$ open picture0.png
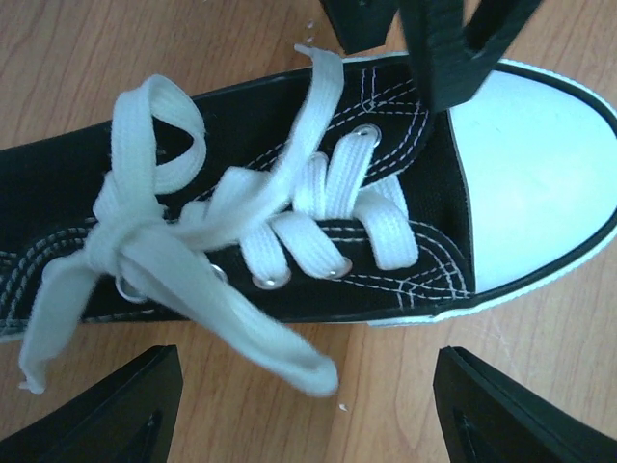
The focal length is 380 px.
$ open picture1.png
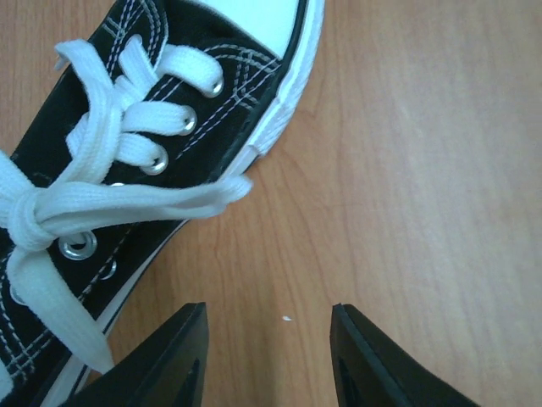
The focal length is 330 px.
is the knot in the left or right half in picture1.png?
Left
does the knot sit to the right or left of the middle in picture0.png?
Left
